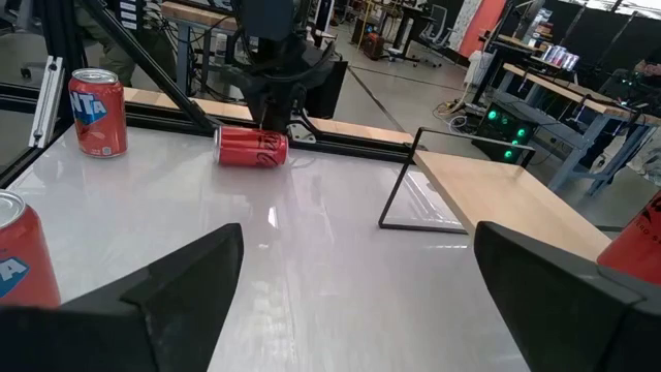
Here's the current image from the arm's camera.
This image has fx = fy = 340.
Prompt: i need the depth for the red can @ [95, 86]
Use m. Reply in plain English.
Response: From where the picture was taken, the red can @ [95, 86] is about 0.461 meters away.

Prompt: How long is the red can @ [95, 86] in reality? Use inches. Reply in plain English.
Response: Taking its longest dimension, the red can @ [95, 86] measures about 5.0 inches.

